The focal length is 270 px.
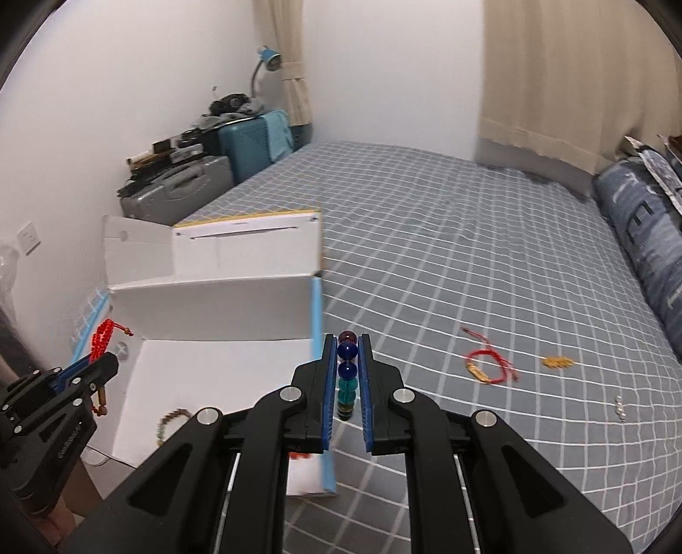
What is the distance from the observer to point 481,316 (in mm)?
405

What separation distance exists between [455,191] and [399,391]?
91.2cm

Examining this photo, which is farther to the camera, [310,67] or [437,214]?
[310,67]

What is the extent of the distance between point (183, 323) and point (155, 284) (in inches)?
3.04

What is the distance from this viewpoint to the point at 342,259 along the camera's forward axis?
21.71 inches

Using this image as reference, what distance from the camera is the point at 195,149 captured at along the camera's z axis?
847mm

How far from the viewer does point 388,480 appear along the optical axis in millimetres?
221

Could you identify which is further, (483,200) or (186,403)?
(483,200)

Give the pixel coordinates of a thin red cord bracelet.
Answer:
(487, 364)

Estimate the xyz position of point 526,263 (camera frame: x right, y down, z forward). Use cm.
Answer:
(45.0, -3.4, 53.1)

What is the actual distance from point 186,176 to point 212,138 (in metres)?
0.249

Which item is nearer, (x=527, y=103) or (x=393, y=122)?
(x=527, y=103)

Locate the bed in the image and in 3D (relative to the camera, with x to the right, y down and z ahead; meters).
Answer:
(472, 256), at (0.300, -0.048, 0.553)

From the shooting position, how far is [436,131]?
0.991m

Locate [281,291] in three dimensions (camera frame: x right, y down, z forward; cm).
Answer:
(-7.2, 1.8, 31.7)

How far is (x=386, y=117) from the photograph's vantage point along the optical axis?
1054mm

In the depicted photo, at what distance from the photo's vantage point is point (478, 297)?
0.443 meters

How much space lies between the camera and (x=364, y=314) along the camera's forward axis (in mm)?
418

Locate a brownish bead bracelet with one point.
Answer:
[170, 422]

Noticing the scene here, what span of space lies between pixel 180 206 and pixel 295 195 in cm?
42.5
